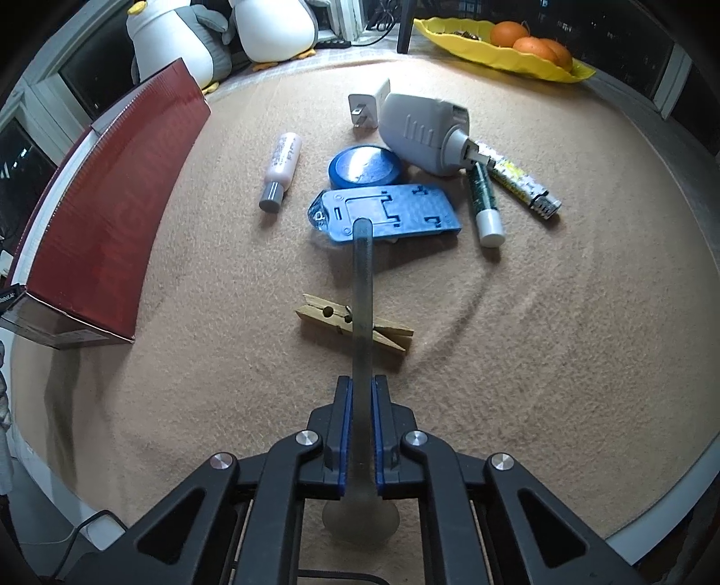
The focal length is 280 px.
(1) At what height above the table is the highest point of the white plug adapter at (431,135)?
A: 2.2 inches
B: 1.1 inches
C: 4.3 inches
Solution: A
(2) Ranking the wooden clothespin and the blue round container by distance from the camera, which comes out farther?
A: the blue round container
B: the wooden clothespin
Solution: A
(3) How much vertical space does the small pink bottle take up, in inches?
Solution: 0.8 inches
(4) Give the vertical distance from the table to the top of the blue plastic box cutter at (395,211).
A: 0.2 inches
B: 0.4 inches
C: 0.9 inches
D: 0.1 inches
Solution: C
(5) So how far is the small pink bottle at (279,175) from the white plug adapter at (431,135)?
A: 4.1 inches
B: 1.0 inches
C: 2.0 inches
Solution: A
